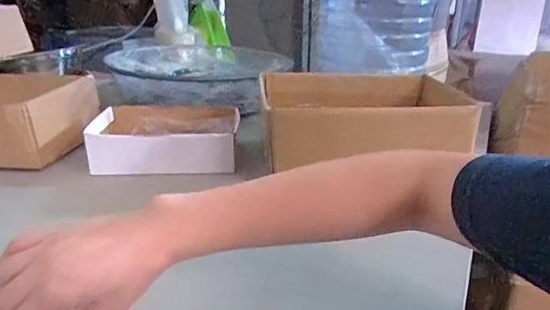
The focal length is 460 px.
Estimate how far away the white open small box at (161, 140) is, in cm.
77.1
